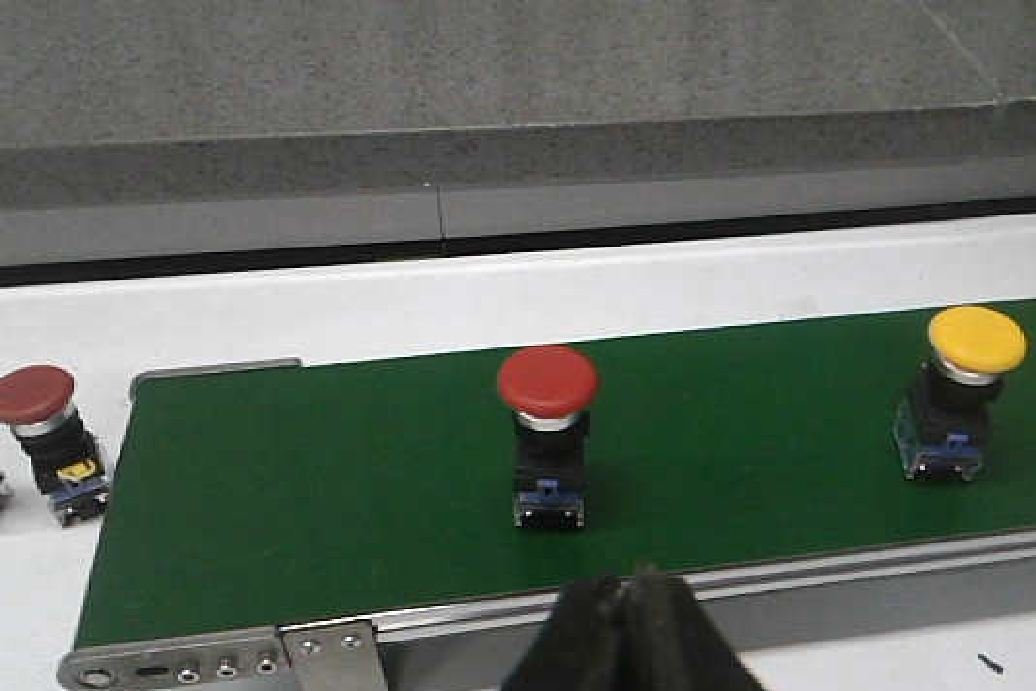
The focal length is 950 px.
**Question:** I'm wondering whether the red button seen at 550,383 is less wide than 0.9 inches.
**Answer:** no

